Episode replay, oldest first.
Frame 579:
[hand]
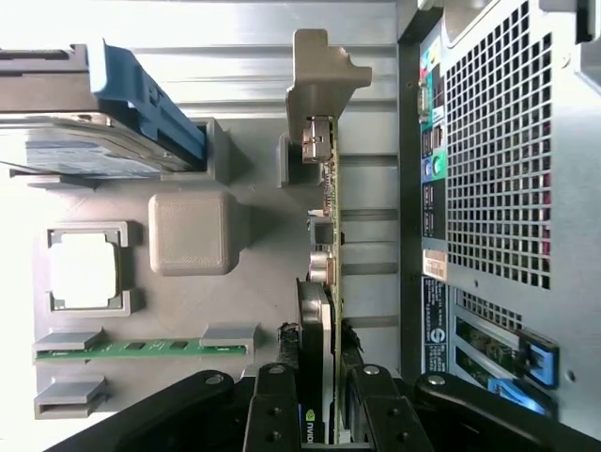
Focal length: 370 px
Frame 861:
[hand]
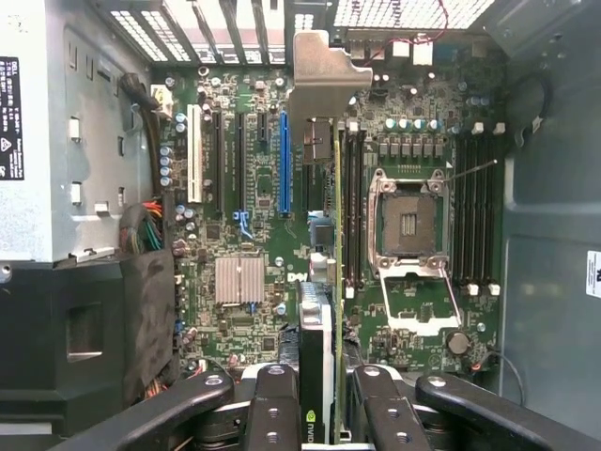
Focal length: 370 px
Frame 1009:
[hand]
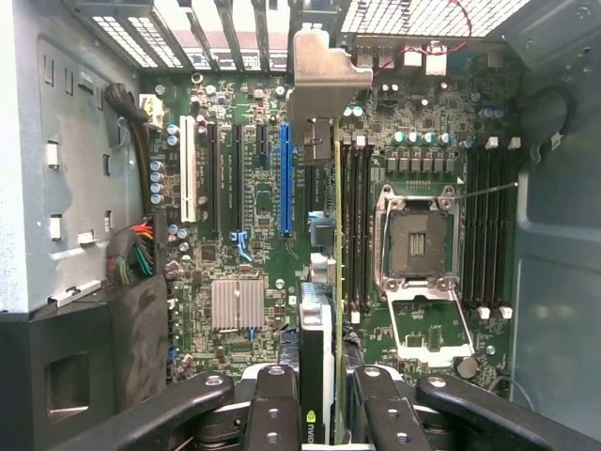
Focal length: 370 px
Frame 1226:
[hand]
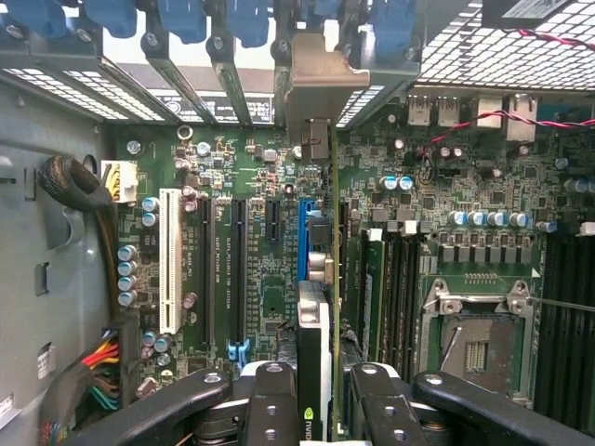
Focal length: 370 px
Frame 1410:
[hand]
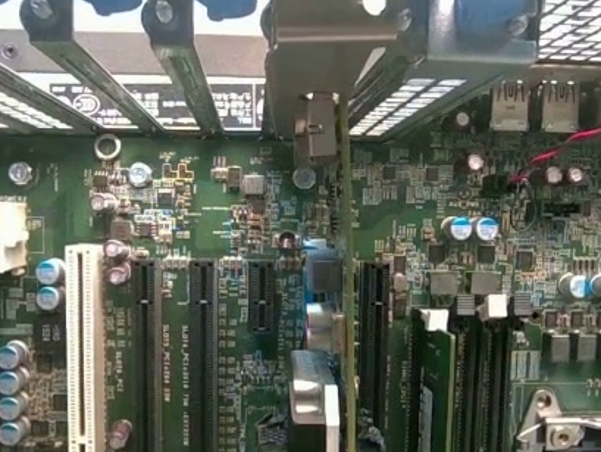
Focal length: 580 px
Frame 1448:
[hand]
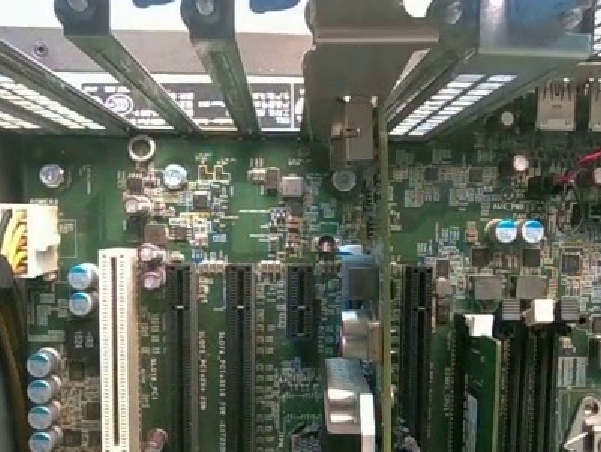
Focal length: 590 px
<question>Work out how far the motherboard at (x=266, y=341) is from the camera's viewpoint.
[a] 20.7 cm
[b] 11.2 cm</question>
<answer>[a] 20.7 cm</answer>
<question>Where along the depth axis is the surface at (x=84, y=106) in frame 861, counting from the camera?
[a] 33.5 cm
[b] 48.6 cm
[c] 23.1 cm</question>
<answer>[c] 23.1 cm</answer>
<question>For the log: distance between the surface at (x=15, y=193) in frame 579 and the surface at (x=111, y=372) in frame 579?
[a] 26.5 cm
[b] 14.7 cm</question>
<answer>[b] 14.7 cm</answer>
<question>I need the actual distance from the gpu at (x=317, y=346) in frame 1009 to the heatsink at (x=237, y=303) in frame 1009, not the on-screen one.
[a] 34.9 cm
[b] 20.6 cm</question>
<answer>[b] 20.6 cm</answer>
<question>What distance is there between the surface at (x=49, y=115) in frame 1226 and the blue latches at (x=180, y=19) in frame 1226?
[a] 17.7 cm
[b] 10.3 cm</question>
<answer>[b] 10.3 cm</answer>
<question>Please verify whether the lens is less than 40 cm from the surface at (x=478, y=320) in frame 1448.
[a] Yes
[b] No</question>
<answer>[a] Yes</answer>
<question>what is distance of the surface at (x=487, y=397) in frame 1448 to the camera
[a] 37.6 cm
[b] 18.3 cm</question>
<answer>[b] 18.3 cm</answer>
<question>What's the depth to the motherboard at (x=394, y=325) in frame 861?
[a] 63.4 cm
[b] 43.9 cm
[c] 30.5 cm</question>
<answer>[c] 30.5 cm</answer>
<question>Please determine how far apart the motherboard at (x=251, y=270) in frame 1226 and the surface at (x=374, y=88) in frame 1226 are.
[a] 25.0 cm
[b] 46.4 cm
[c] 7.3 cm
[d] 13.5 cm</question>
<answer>[d] 13.5 cm</answer>
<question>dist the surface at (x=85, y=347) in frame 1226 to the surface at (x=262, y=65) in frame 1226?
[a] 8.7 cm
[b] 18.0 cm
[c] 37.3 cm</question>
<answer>[b] 18.0 cm</answer>
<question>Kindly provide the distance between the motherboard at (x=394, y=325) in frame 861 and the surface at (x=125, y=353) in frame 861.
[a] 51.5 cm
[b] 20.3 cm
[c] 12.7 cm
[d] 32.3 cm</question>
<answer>[b] 20.3 cm</answer>
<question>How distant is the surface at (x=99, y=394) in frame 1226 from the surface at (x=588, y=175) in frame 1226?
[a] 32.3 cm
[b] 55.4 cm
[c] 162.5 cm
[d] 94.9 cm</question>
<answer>[a] 32.3 cm</answer>
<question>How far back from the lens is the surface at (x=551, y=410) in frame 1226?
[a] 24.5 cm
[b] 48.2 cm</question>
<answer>[a] 24.5 cm</answer>
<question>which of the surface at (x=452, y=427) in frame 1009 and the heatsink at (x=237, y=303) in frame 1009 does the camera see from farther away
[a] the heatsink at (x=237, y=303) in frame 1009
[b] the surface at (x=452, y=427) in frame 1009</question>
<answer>[a] the heatsink at (x=237, y=303) in frame 1009</answer>
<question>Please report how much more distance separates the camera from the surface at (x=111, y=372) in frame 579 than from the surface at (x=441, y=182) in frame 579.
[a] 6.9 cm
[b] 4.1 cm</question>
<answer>[b] 4.1 cm</answer>
